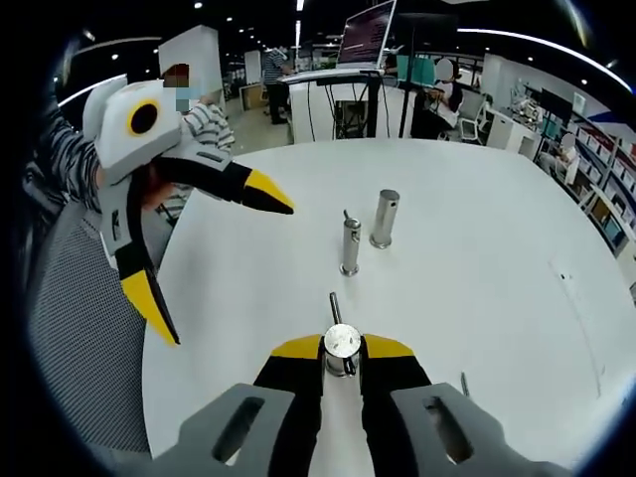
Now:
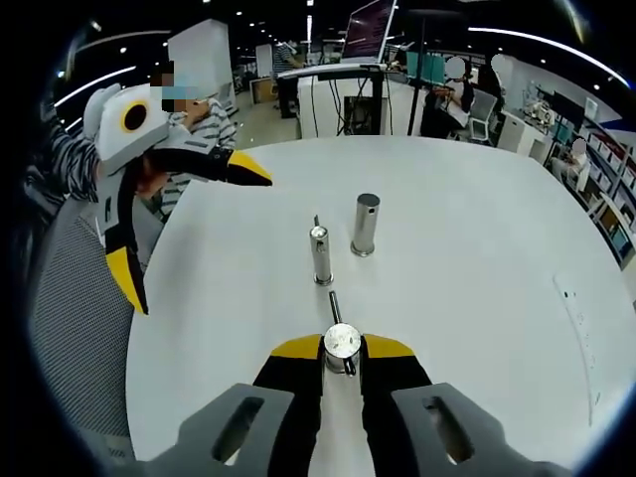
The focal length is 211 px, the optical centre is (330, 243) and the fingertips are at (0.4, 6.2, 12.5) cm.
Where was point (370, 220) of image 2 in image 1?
[390, 213]
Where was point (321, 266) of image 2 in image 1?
[349, 257]
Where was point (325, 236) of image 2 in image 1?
[358, 226]
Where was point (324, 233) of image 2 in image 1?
[358, 223]
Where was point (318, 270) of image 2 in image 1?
[345, 261]
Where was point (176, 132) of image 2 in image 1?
[187, 139]
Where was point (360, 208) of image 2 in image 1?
[382, 201]
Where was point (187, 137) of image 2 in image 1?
[199, 147]
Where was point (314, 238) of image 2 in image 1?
[348, 229]
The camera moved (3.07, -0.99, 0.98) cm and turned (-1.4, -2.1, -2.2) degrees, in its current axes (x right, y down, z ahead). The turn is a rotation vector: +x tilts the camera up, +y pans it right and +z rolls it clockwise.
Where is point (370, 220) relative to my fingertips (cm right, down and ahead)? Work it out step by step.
In image 1: (390, 213)
Lens distortion: small
Corrected for the turn = (390, 213) rotated by (1.4, 2.1, 2.2) degrees = (400, 210)
Shift in x = 400 - 370 = 30 px
Pixels from centre = 400 - 330 = 70 px
Depth = (focal length * move right - pixels from centre * move ahead) / shift = (211 * 3.07 - 70 * 0.98) / 30 = (647.77 - 68.6) / 30 = 579.17 / 30 = 19.3 cm
Right of the camera = (x - centre x) * depth / focal length = (370 - 330) * 19.3 / 211 = 3.7 cm
Down from the camera = (y - centre y) * depth / focal length = (220 - 243) * 19.3 / 211 = -2.1 cm
Offset = (right, down, depth) - fingertips = (3.7, -2.1, 19.3) - (0.4, 6.2, 12.5) = (3.3, -8.3, 6.8) cm
If I closed now, would that point be between the fingertips? no
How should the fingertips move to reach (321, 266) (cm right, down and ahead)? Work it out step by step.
In image 1: (349, 257)
Lens distortion: small
Corrected for the turn = (349, 257) rotated by (1.4, 2.1, 2.2) degrees = (356, 253)
Shift in x = 356 - 321 = 35 px
Pixels from centre = 356 - 330 = 26 px
Depth = (focal length * move right - pixels from centre * move ahead) / shift = (211 * 3.07 - 26 * 0.98) / 35 = (647.77 - 25.48) / 35 = 622.29 / 35 = 17.8 cm
Right of the camera = (x - centre x) * depth / focal length = (321 - 330) * 17.8 / 211 = -0.8 cm
Down from the camera = (y - centre y) * depth / focal length = (266 - 243) * 17.8 / 211 = 1.9 cm
Offset = (right, down, depth) - fingertips = (-0.8, 1.9, 17.8) - (0.4, 6.2, 12.5) = (-1.2, -4.3, 5.3) cm
If I closed now, would that point be between the fingertips? no
